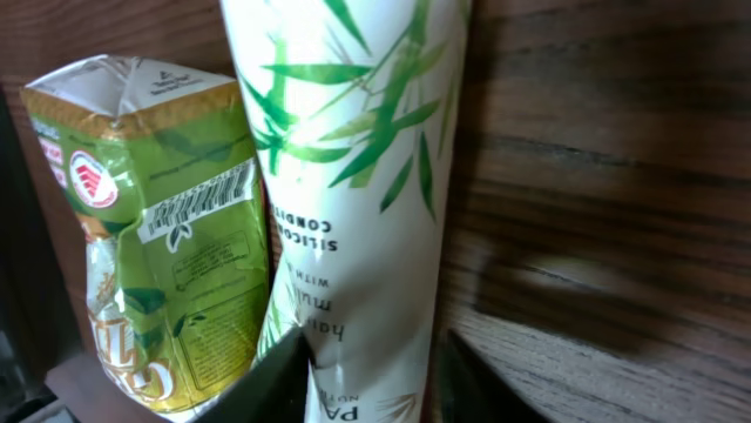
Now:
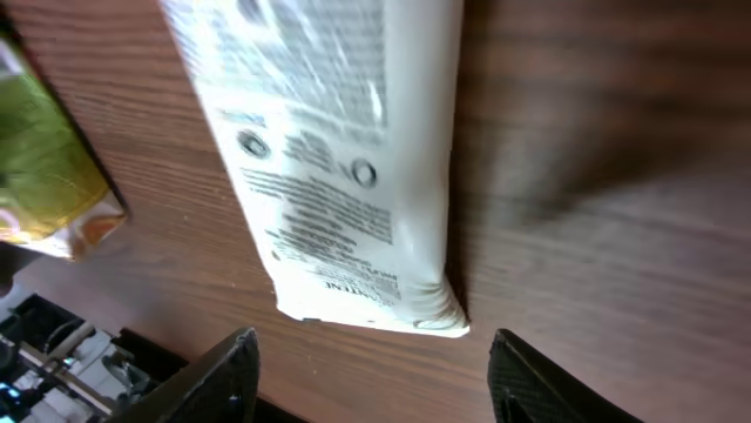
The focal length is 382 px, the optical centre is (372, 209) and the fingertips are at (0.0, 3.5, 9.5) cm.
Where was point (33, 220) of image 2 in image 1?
[189, 383]
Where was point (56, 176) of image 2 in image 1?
[233, 326]
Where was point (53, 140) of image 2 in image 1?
[247, 279]
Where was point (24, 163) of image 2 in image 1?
[209, 306]
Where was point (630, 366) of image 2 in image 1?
out of view
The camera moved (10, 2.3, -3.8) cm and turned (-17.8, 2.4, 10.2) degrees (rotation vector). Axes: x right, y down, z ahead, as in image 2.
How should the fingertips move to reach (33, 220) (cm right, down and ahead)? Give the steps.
Same point in image 1: (189, 383)
Lens distortion: small
With the camera's turn undone = (189, 383) rotated by (17.8, -2.4, -10.2) degrees = (209, 284)
Shift in x = 209 - 33 = 176 px
Pixels from centre = 209 - 372 = -163 px
Depth = (focal length × move right - pixels from centre × move ahead) / shift = (382 × 10 - (-163) × (-3.8)) / 176 = (3820 - 619.4) / 176 = 3200.6 / 176 = 18.2 cm
Right of the camera ≈ -16.4 cm
Down from the camera ≈ 0.5 cm
Offset = (right, down, depth) - fingertips = (-16.4, 0.5, 18.2) - (0.0, 3.5, 9.5) = (-16.4, -3.0, 8.7) cm
Between the fingers? no
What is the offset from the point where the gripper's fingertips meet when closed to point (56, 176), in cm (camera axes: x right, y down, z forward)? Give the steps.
Same point in image 1: (233, 326)
Lens distortion: small
With the camera's turn undone = (233, 326) rotated by (17.8, -2.4, -10.2) degrees = (234, 228)
Shift in x = 234 - 56 = 178 px
Pixels from centre = 234 - 372 = -138 px
Depth = (focal length × move right - pixels from centre × move ahead) / shift = (382 × 10 - (-138) × (-3.8)) / 178 = (3820 - 524.4) / 178 = 3295.6 / 178 = 18.5 cm
Right of the camera ≈ -15.5 cm
Down from the camera ≈ -1.6 cm
Offset = (right, down, depth) - fingertips = (-15.5, -1.6, 18.5) - (0.0, 3.5, 9.5) = (-15.5, -5.1, 9.0) cm
Between the fingers? no
